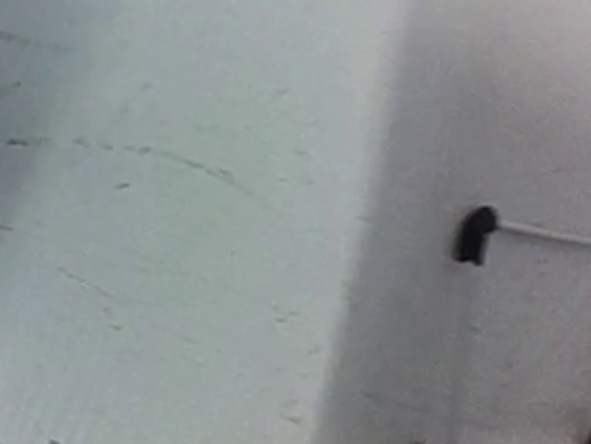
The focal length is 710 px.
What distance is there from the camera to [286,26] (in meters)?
0.23

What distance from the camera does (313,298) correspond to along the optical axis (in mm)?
249

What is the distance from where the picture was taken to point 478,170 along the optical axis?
0.29 m

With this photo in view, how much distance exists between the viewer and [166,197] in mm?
209

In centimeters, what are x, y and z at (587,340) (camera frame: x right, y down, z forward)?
(16.4, 6.7, 37.5)

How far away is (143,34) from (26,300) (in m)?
0.08

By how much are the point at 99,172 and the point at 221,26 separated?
0.06 m

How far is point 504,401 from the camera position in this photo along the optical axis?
0.33 meters

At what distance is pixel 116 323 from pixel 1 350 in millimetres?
35

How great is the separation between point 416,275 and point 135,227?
121 mm

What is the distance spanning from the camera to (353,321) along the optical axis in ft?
0.86

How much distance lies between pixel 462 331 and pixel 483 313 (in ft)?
0.05

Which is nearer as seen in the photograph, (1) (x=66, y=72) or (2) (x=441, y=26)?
(1) (x=66, y=72)

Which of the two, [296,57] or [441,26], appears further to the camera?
[441,26]

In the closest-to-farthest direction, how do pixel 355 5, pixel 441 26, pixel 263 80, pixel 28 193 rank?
pixel 28 193, pixel 263 80, pixel 355 5, pixel 441 26

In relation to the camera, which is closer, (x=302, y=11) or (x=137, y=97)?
(x=137, y=97)

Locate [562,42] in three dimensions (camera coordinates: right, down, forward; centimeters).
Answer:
(13.4, -8.3, 32.9)

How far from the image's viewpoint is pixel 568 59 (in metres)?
0.33

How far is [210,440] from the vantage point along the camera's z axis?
231 millimetres

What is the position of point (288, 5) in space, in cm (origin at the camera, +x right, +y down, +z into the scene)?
(-0.1, -7.1, 22.7)

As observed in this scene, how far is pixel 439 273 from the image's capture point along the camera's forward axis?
0.29 metres

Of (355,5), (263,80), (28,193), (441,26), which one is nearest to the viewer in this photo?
(28,193)

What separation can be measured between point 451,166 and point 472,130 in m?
0.02
